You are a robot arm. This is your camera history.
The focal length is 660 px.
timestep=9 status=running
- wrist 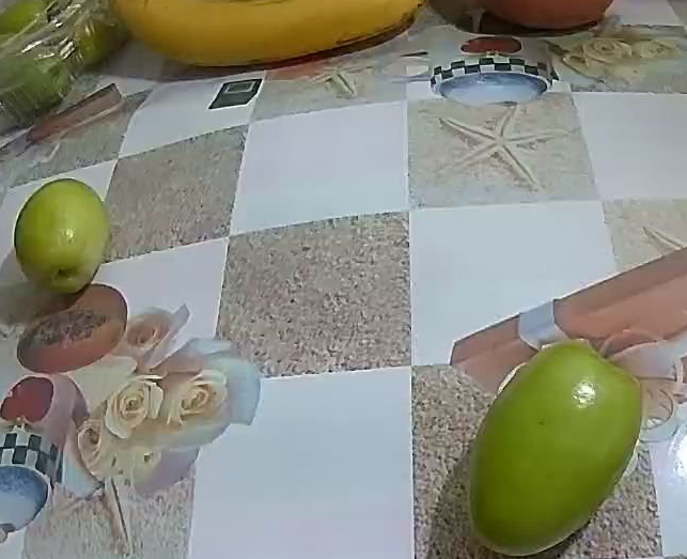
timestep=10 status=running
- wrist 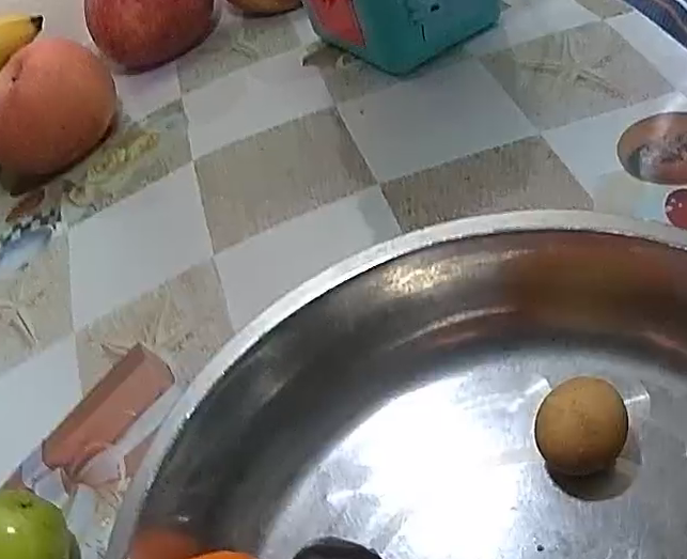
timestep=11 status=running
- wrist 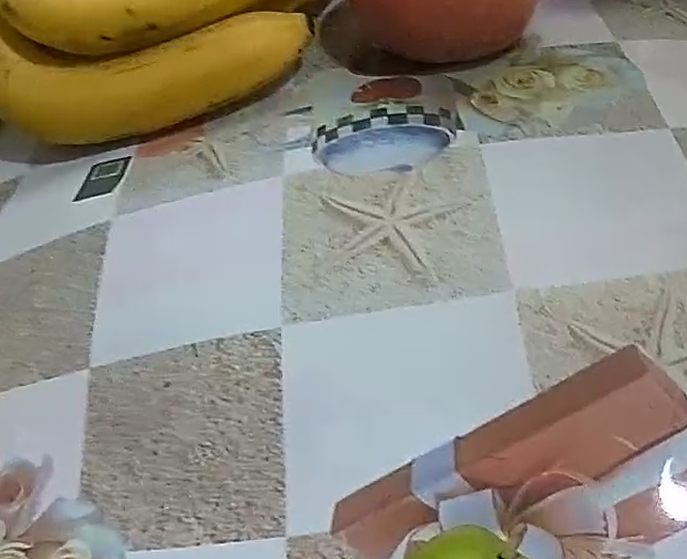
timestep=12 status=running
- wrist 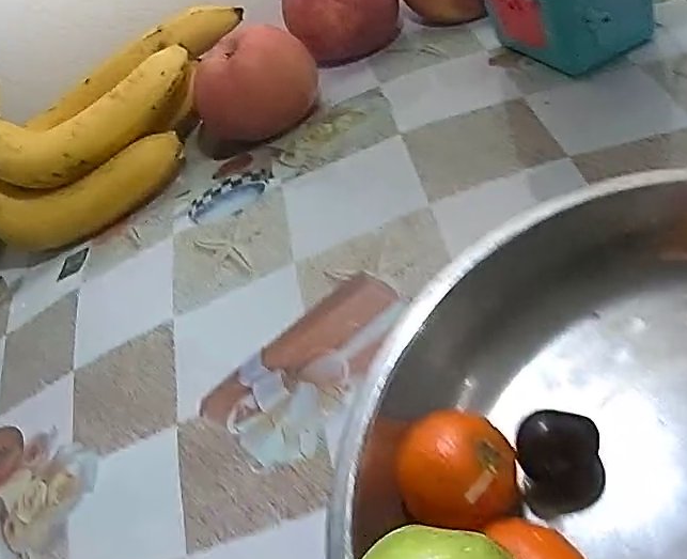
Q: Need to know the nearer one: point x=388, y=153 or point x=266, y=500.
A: point x=266, y=500
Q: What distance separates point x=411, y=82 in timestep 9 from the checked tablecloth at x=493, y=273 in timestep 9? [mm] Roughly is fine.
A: 109 millimeters
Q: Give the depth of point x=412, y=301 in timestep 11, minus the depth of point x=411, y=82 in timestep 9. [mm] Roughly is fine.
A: -90 millimeters
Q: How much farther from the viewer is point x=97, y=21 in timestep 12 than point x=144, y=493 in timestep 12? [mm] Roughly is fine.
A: 198 millimeters
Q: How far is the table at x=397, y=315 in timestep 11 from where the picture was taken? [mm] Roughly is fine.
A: 185 millimeters
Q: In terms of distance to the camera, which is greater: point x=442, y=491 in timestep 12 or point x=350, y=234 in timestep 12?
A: point x=350, y=234 in timestep 12
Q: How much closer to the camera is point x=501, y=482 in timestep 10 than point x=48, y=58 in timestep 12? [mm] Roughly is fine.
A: 294 millimeters
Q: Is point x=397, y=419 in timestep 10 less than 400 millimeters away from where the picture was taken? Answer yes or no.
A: yes
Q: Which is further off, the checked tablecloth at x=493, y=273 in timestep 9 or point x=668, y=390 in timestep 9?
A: the checked tablecloth at x=493, y=273 in timestep 9
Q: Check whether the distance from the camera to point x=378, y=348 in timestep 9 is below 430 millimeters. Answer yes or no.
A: yes
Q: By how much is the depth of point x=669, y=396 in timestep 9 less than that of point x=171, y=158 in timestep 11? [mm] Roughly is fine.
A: 84 millimeters
